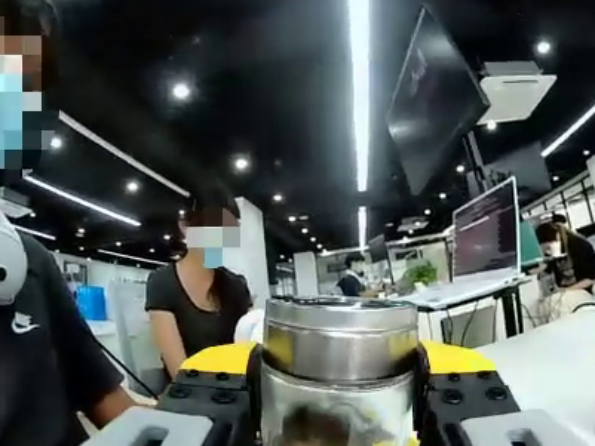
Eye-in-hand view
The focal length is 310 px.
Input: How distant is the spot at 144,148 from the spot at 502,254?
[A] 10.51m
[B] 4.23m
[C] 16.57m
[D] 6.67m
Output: [B] 4.23m
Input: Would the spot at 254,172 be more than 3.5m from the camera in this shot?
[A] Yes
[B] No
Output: [A] Yes
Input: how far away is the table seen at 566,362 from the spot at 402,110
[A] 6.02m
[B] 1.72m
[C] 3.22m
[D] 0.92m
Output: [D] 0.92m
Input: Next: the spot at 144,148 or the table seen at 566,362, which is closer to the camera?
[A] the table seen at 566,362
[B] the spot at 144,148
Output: [A] the table seen at 566,362
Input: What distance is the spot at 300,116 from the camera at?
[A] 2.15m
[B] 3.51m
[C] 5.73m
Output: [B] 3.51m
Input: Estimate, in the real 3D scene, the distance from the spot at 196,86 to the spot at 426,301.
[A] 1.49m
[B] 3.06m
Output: [B] 3.06m
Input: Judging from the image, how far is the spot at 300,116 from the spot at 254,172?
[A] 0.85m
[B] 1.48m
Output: [B] 1.48m
